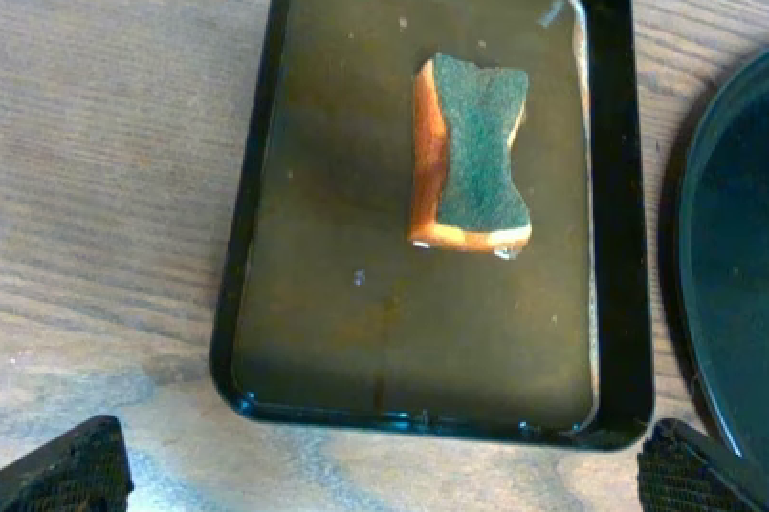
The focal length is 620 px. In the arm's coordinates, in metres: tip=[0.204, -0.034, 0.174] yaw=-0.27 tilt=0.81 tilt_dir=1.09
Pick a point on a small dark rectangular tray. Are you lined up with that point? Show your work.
Small dark rectangular tray: pixel (257, 232)
Going straight down, the gripper lands at: (286, 446)
Offset right in the picture ≈ -0.020 m
Offset up in the picture ≈ 0.093 m
Picture right, in the arm's axes = (cos(yaw), sin(yaw)) = (cos(-0.27), sin(-0.27)) = (0.964, -0.267)
Picture up, in the arm's axes = (-sin(yaw), cos(yaw)) = (0.267, 0.964)
Move = offset right * picture right + offset up * picture up = -0.020 * (0.964, -0.267) + 0.093 * (0.267, 0.964) = (0.006, 0.095) m
New position = tip + move = (0.204, -0.034) + (0.006, 0.095) = (0.210, 0.061) m
Length of the move = sqrt(0.006^2 + 0.095^2) = 0.095 m
Lined up (within 0.02 m)? 0.095 >= 0.02, so no
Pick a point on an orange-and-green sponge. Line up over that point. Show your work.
Orange-and-green sponge: pixel (473, 155)
Going straight down, the gripper lands at: (286, 446)
Offset right in the picture ≈ 0.074 m
Offset up in the picture ≈ 0.129 m
Picture right, in the arm's axes = (cos(yaw), sin(yaw)) = (cos(-0.27), sin(-0.27)) = (0.964, -0.267)
Picture up, in the arm's axes = (-sin(yaw), cos(yaw)) = (0.267, 0.964)
Move = offset right * picture right + offset up * picture up = 0.074 * (0.964, -0.267) + 0.129 * (0.267, 0.964) = (0.106, 0.105) m
New position = tip + move = (0.204, -0.034) + (0.106, 0.105) = (0.310, 0.071) m
Length of the move = sqrt(0.106^2 + 0.105^2) = 0.149 m
Lined up before moving (within 0.02 m)? 0.149 >= 0.02, so no
